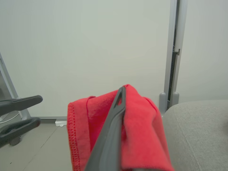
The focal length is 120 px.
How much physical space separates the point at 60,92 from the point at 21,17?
440 mm

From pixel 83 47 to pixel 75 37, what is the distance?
61 millimetres

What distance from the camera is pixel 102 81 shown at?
712 mm

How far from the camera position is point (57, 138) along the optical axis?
78.7cm

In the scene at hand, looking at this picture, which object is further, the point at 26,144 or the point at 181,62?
the point at 26,144

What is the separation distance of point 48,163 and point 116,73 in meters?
0.597

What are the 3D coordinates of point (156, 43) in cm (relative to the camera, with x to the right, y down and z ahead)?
(21.7, -22.2, 58.2)

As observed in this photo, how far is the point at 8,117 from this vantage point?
106.5cm

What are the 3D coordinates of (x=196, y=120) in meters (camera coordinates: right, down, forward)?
(0.238, 0.103, 0.307)

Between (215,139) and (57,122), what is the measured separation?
36.61 inches

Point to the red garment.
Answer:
(140,133)

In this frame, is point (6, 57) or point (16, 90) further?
point (16, 90)

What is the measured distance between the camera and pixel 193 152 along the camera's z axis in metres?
0.243

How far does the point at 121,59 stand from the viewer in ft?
2.105

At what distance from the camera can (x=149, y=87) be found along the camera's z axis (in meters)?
0.692

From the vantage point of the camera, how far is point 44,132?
848 mm

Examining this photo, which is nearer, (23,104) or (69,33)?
(23,104)

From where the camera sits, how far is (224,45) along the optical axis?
1.742 ft
